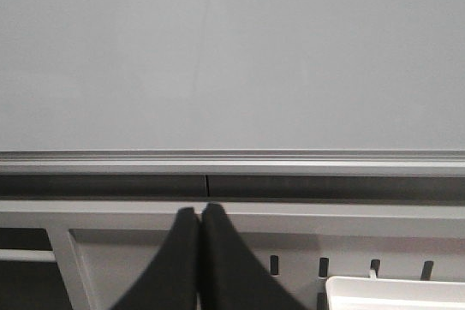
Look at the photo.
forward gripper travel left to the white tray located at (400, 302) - 17 cm
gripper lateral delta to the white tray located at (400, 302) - 16 cm to the right
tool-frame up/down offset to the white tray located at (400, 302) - 19 cm down
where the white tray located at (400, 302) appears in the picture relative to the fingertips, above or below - below
